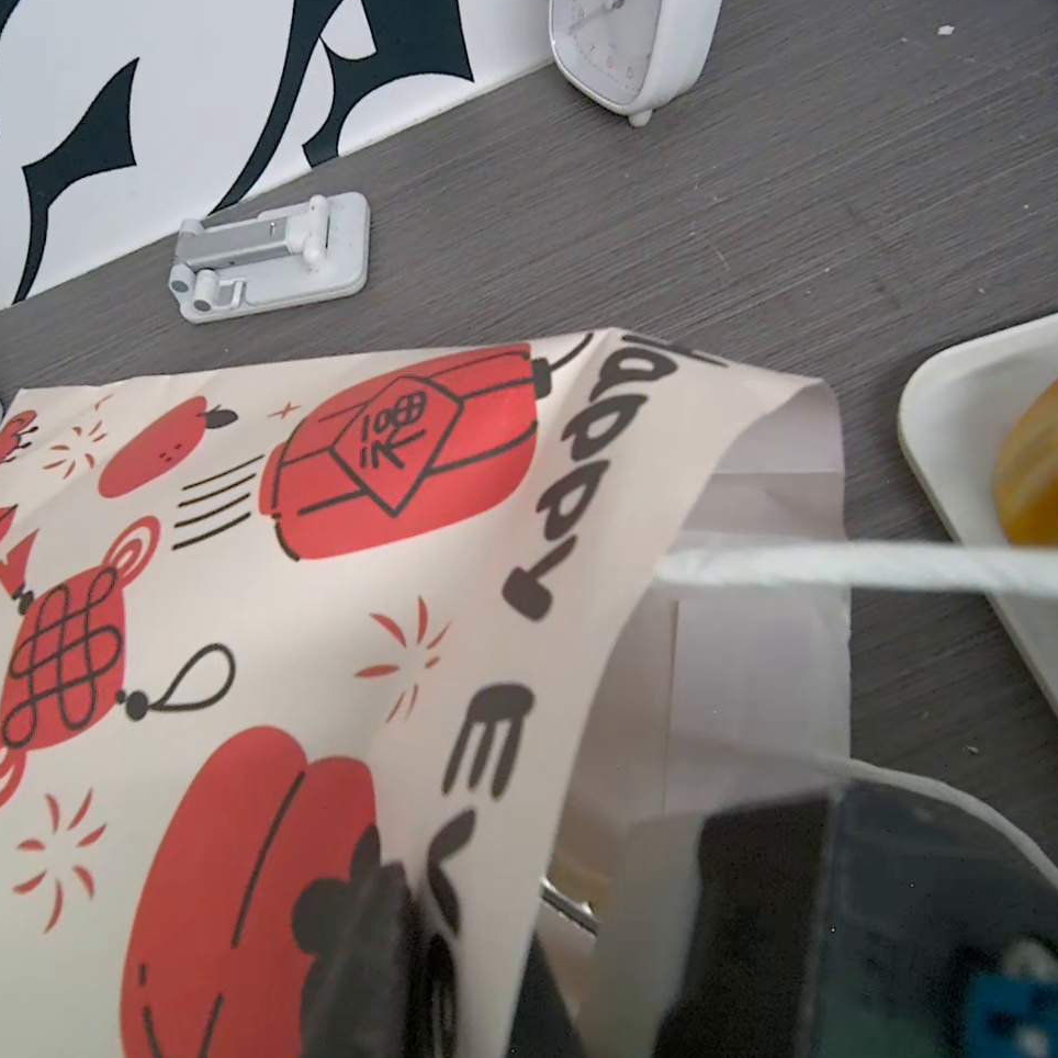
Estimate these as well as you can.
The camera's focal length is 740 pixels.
Q: The small grey-white folding stand at [292, 256] doesn't move, so does the paper bag at [278, 594] have to travel farther from the camera or closer to the camera to get to it?
A: Farther
Q: I need the image direction: is the paper bag at [278, 594] up or down from the small grey-white folding stand at [292, 256] in this shot?
A: Down
Q: Say right or left: which way should the small grey-white folding stand at [292, 256] move to be centred horizontally in this photo?
A: Right
